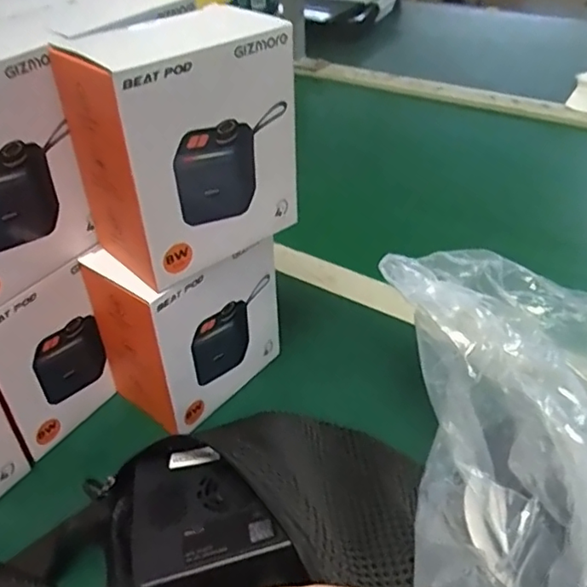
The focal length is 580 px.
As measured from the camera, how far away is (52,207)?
0.291 m

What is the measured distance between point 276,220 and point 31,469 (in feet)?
0.689

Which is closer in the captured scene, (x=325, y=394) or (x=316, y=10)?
(x=325, y=394)

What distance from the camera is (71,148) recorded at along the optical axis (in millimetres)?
289

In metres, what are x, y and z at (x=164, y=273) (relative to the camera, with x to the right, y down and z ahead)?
(-0.065, -0.010, 0.287)

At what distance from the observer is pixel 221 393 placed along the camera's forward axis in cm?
37.3

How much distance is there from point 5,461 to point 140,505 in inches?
4.39

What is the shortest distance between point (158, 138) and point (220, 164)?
4.0 centimetres

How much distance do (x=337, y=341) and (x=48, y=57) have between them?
279 mm

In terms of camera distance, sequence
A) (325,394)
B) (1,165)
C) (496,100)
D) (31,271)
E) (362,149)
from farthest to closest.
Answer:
1. (362,149)
2. (496,100)
3. (325,394)
4. (31,271)
5. (1,165)

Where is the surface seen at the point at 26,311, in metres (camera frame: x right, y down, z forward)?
(-0.142, 0.010, 0.302)

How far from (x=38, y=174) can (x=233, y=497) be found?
180mm

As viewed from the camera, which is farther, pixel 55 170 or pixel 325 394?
pixel 325 394

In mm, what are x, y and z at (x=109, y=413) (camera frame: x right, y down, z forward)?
(-123, 80, 386)

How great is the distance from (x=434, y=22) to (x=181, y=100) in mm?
1051

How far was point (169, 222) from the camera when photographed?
0.273m

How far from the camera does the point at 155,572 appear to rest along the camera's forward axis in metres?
0.229

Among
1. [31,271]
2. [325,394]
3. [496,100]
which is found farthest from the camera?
[496,100]

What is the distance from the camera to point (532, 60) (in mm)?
1137

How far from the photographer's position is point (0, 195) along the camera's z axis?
10.41 inches

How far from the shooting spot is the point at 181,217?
27.7 centimetres

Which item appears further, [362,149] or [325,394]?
[362,149]

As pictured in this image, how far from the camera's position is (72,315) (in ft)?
1.085
